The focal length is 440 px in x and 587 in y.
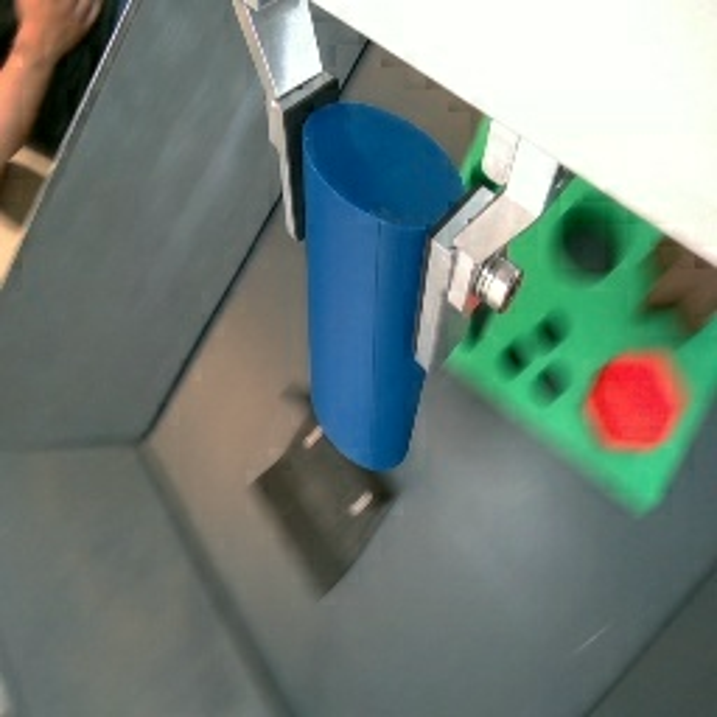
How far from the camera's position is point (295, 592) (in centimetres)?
48.5

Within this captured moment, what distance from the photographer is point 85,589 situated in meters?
0.497

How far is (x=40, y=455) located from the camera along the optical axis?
0.567 metres

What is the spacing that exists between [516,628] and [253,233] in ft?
1.407

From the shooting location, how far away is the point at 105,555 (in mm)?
518

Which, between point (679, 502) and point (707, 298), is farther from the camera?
point (679, 502)

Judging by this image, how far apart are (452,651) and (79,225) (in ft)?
1.746

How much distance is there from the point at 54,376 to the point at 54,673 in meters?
0.257

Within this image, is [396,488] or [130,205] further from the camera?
[130,205]

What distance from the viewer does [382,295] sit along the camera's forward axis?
131 mm

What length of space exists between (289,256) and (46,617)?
408 millimetres

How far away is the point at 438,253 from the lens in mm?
114

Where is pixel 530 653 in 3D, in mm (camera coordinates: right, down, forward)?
(160, 198, 386)

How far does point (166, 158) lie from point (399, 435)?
0.446 m

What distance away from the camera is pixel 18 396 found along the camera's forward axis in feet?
1.788

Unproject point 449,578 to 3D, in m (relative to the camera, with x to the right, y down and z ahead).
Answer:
(0.095, 0.159, 0.420)

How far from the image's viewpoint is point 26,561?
502 mm

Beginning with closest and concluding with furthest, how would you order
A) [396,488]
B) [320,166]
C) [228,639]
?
1. [320,166]
2. [396,488]
3. [228,639]

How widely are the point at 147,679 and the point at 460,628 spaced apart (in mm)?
334

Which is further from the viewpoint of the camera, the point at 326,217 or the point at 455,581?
the point at 455,581

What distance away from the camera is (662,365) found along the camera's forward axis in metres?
0.282

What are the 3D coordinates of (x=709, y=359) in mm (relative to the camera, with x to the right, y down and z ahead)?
(260, 1, 313)

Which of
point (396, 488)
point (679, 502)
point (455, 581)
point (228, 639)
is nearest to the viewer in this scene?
point (679, 502)
